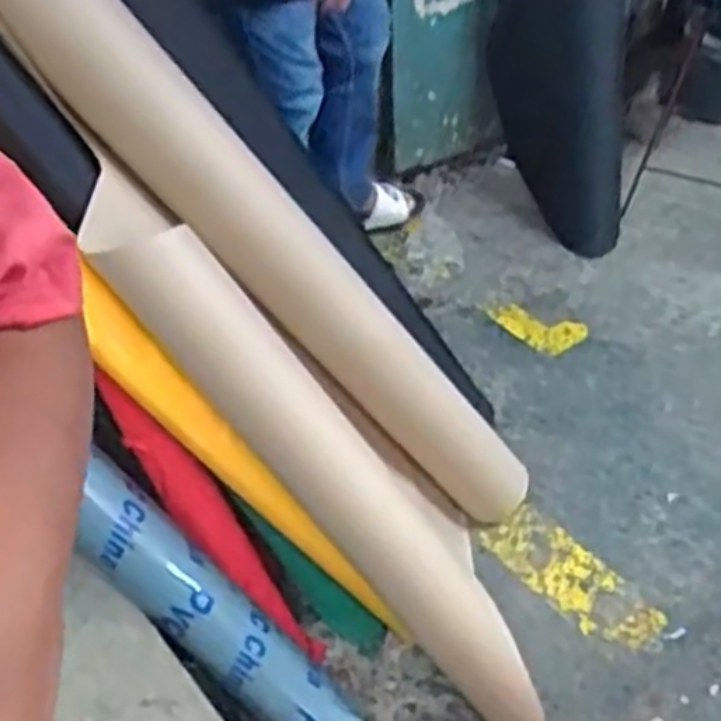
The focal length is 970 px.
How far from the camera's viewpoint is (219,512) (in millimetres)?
1444

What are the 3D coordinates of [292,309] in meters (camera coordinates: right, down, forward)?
(-0.100, -0.076, 1.431)

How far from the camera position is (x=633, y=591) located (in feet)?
5.357

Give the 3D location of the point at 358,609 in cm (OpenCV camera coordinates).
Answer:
(-0.3, 39.1, 152.7)

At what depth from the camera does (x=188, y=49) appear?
1.303 metres

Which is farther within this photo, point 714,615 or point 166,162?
point 714,615

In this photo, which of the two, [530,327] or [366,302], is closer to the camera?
[366,302]

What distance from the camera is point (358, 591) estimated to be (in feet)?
4.730

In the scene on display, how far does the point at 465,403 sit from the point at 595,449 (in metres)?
0.309

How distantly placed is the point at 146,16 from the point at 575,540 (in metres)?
1.102

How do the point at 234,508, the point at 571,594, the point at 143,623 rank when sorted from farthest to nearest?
the point at 571,594
the point at 234,508
the point at 143,623

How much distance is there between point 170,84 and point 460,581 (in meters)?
0.753

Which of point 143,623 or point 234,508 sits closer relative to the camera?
point 143,623

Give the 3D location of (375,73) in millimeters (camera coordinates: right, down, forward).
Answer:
(31, -600, 2017)

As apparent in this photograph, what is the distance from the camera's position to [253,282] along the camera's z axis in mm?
1368

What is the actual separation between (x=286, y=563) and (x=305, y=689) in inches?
9.25

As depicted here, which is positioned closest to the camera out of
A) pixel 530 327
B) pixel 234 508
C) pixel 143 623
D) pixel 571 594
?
pixel 143 623

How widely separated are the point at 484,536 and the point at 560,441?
0.272 m

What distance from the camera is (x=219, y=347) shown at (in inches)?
48.84

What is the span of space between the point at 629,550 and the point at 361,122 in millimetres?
1019

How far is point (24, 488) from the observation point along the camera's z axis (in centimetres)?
30.6

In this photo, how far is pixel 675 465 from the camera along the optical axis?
6.210 ft

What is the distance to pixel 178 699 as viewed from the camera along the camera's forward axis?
116.9 cm
